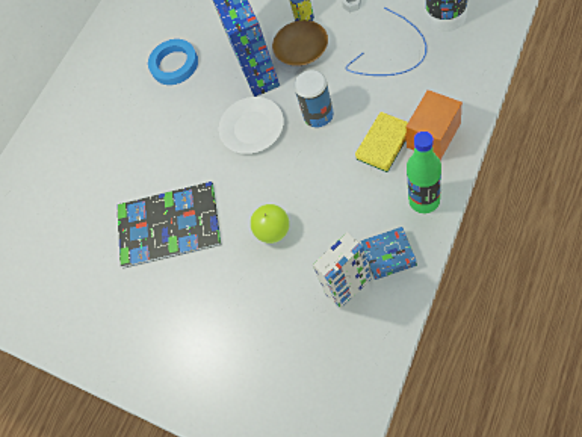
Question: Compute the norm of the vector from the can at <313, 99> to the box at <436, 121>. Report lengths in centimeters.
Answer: 24 cm.

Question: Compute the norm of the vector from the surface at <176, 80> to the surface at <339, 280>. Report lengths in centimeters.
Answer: 67 cm.

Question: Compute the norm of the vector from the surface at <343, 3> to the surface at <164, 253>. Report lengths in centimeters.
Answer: 70 cm.

